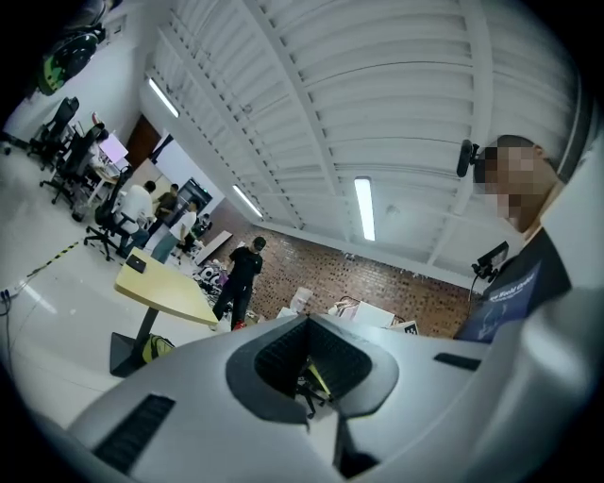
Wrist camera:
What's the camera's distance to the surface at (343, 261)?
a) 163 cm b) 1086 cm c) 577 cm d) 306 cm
d) 306 cm
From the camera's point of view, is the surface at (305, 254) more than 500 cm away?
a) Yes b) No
b) No
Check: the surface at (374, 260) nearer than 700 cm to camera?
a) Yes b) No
a) Yes
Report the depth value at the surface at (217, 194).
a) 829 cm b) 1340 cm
a) 829 cm
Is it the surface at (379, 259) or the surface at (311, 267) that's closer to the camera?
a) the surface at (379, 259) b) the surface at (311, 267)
a) the surface at (379, 259)
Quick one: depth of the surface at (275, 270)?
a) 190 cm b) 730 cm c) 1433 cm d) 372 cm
d) 372 cm
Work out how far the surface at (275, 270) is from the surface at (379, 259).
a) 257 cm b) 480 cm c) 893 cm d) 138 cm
a) 257 cm
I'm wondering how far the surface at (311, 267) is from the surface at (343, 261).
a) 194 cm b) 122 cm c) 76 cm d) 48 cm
c) 76 cm
